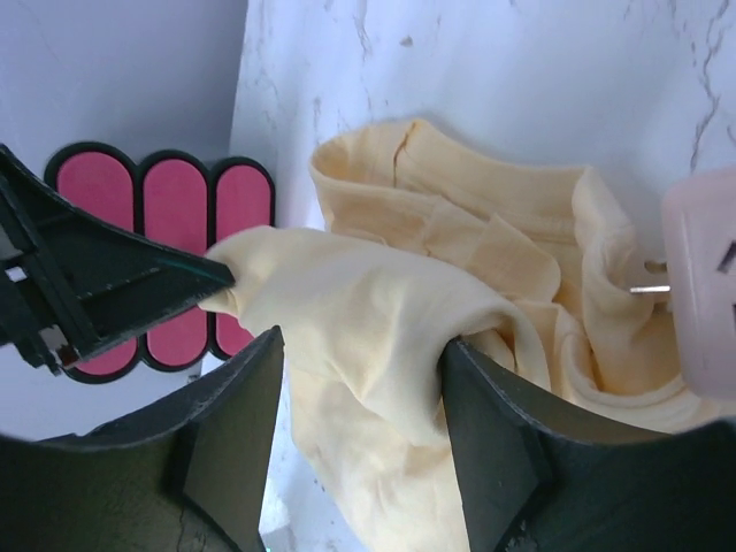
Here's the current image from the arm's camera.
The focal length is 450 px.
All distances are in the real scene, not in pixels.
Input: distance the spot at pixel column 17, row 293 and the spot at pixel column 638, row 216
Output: 24.6 centimeters.
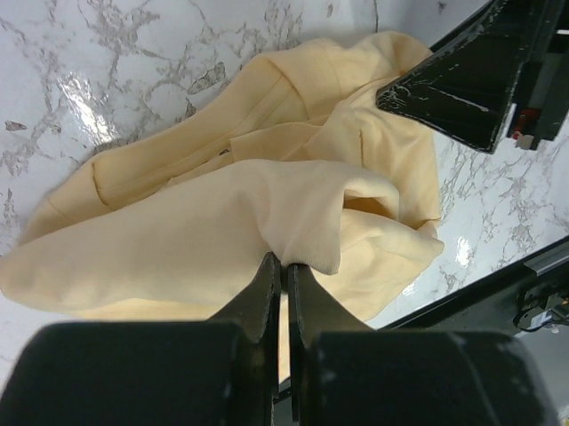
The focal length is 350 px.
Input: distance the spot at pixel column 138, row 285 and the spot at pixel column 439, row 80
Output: 19.7 centimeters.
